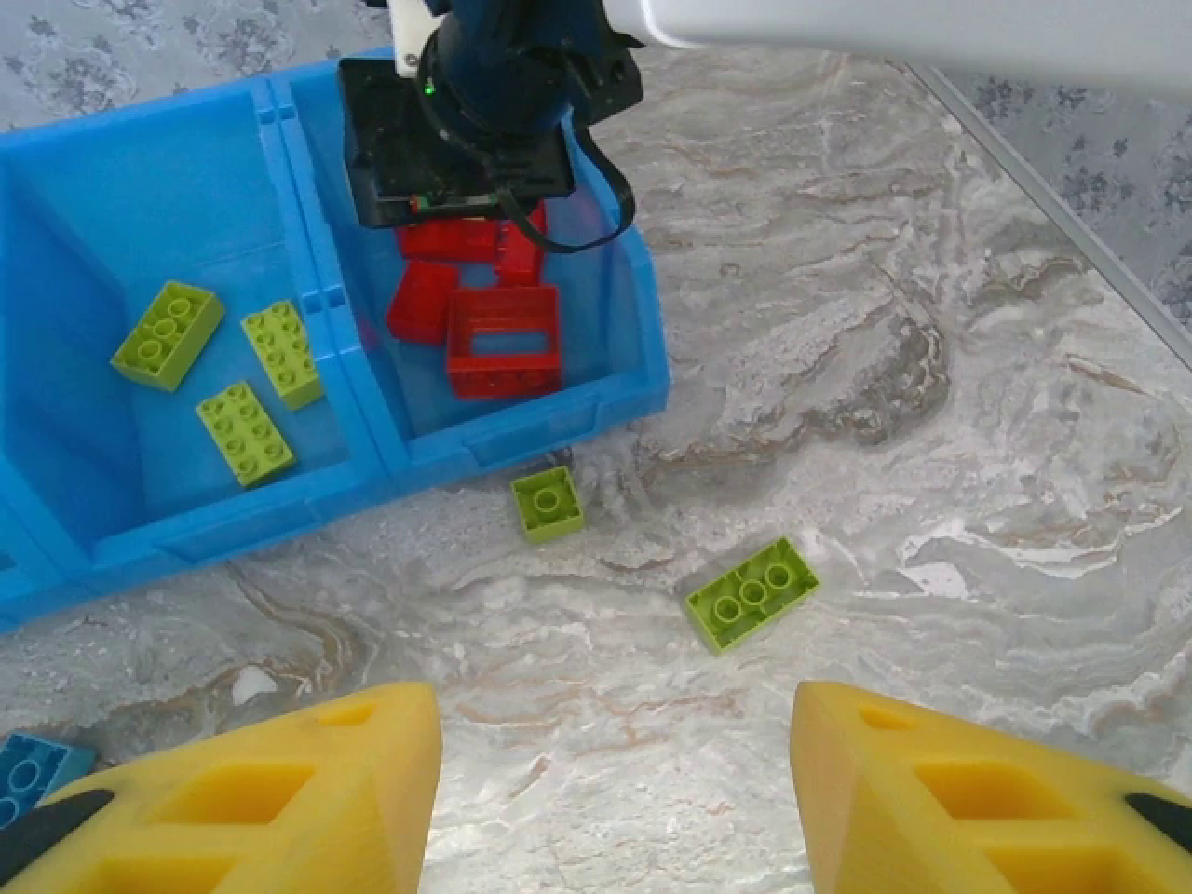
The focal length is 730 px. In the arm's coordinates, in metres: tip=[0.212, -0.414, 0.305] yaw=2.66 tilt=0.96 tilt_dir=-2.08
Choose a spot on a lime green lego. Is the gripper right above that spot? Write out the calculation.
Lime green lego: pixel (159, 352)
Spot straight below the gripper: (591, 818)
Gap right in the image ~ -0.258 m
Gap up in the image ~ 0.242 m
Image right, in the arm's axes = (cos(yaw), sin(yaw)) = (cos(2.66), sin(2.66)) = (-0.886, 0.463)
Image up, in the arm's axes = (-sin(yaw), cos(yaw)) = (-0.463, -0.886)
Move = gap right * image right + gap up * image up = -0.258 * (-0.886, 0.463) + 0.242 * (-0.463, -0.886) = (0.117, -0.334) m
New position = tip + move = (0.212, -0.414) + (0.117, -0.334) = (0.329, -0.748) m
Length of the move = sqrt(0.117**2 + (-0.334)**2) = 0.354 m
Lined up (within 0.02 m)? 0.354 >= 0.02, so no
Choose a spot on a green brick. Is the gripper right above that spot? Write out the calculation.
Green brick: pixel (246, 436)
Spot straight below the gripper: (591, 818)
Gap right in the image ~ -0.199 m
Gap up in the image ~ 0.193 m
Image right, in the arm's axes = (cos(yaw), sin(yaw)) = (cos(2.66), sin(2.66)) = (-0.886, 0.463)
Image up, in the arm's axes = (-sin(yaw), cos(yaw)) = (-0.463, -0.886)
Move = gap right * image right + gap up * image up = -0.199 * (-0.886, 0.463) + 0.193 * (-0.463, -0.886) = (0.087, -0.263) m
New position = tip + move = (0.212, -0.414) + (0.087, -0.263) = (0.299, -0.677) m
Length of the move = sqrt(0.087**2 + (-0.263)**2) = 0.277 m
Lined up (within 0.02 m)? 0.277 >= 0.02, so no
